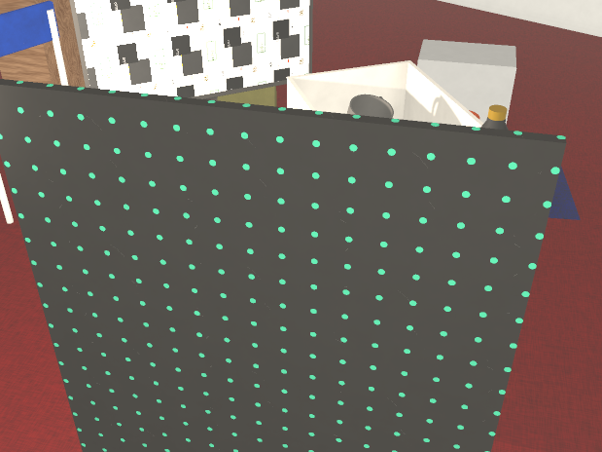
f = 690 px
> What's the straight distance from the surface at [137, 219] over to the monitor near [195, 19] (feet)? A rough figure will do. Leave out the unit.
2
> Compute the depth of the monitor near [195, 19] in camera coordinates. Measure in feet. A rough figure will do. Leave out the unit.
5
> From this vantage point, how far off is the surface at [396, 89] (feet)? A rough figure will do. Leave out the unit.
5
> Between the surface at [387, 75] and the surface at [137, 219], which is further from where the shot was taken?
surface at [387, 75]
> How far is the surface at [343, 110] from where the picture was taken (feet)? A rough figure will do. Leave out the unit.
5
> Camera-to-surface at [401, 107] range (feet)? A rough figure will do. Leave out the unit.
5
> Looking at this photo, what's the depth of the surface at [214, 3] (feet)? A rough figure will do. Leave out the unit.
5
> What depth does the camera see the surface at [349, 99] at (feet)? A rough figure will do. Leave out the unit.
5
